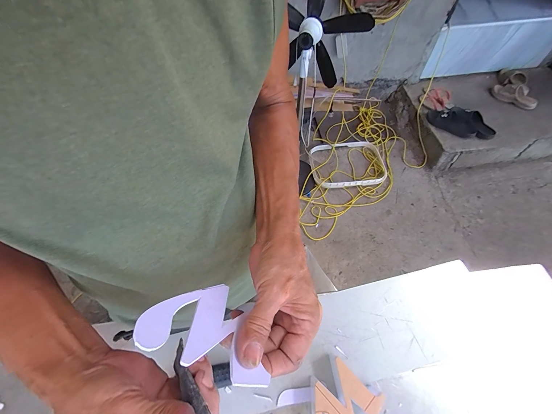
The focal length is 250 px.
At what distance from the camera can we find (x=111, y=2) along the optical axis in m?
0.13

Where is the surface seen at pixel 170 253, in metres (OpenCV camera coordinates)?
(-0.110, 0.048, 0.256)

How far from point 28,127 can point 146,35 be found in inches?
3.43

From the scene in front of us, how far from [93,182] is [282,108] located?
23.9 centimetres

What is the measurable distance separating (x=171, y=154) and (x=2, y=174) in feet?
0.34

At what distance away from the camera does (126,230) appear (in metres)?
0.24

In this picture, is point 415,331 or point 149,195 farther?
point 415,331

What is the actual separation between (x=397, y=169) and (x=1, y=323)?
168.3 cm

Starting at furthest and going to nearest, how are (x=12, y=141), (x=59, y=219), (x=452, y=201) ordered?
1. (x=452, y=201)
2. (x=59, y=219)
3. (x=12, y=141)

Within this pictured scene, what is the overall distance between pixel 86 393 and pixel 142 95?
22.2cm

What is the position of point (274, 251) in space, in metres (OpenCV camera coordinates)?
(-0.002, 0.042, 0.231)

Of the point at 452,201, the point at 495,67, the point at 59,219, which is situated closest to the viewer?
the point at 59,219

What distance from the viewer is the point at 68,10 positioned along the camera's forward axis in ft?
0.40

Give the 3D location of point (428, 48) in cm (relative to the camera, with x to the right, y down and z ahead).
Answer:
(86.3, -89.4, 139.1)

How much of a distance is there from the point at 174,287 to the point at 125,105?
18.9 cm

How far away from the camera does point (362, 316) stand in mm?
428

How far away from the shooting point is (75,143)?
160mm

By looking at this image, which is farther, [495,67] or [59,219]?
[495,67]

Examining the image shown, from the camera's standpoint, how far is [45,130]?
147 millimetres

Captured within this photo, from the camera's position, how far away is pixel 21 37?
0.386ft

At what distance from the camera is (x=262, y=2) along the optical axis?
0.610ft

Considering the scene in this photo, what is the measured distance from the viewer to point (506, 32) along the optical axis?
1399 mm

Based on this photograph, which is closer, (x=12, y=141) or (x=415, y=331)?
(x=12, y=141)
